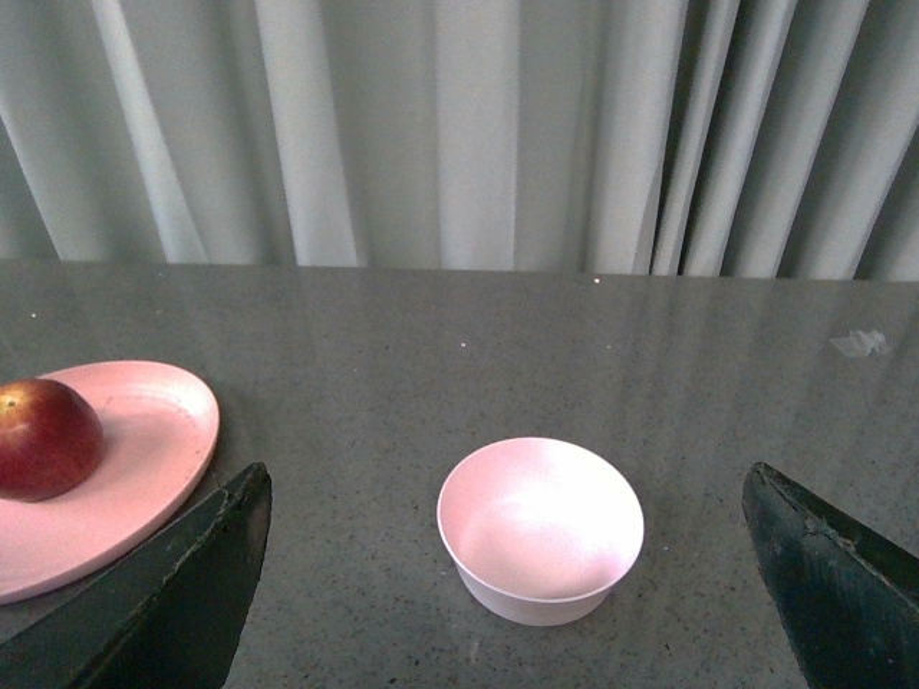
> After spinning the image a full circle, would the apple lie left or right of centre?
Left.
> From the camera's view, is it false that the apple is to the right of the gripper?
Yes.
